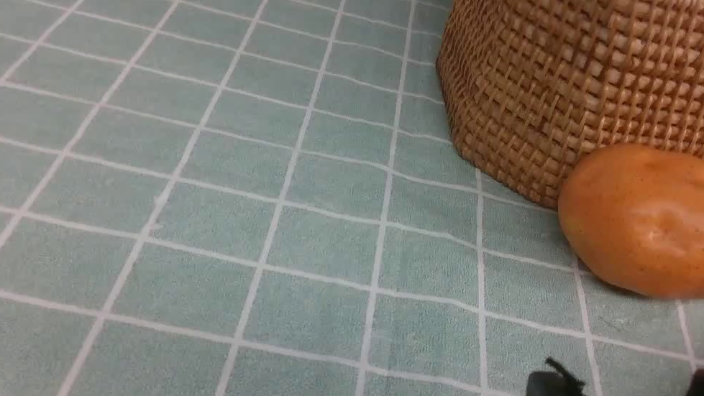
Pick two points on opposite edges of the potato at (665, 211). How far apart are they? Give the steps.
True span ≈ 6.7 cm
Endpoints: (648, 296), (678, 153)
Span in the image = √((678 − 648)² + (296 − 153)²) = 146 px
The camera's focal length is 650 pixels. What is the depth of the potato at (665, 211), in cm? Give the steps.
Depth = focal length × true span / span in the image = 650 × 6.7 / 146 = 29.8 cm
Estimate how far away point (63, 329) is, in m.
0.233
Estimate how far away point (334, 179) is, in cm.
32.2
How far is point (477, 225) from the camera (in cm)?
31.9
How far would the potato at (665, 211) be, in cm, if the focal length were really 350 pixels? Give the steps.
Depth = focal length × true span / span in the image = 350 × 6.7 / 146 = 16.1 cm
